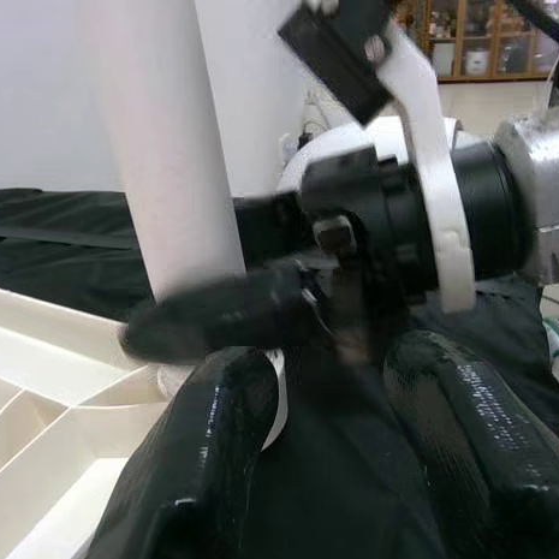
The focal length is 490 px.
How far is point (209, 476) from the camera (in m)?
0.061
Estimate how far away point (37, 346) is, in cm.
29.4
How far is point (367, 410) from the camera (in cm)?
22.5
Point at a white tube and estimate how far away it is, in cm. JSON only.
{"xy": [144, 42], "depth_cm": 13.4}
